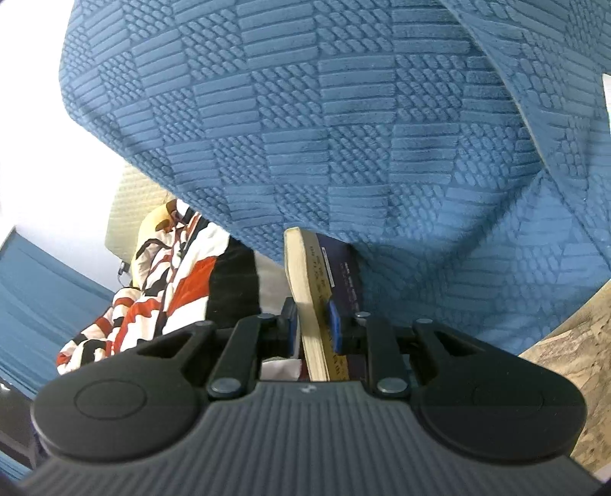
[INFO] farther target (the surface at (354,318), the surface at (262,78)): The surface at (262,78).
[INFO] the surface at (156,266) depth value: 101.4 centimetres.
[INFO] the surface at (129,197) camera distance: 149.9 centimetres.
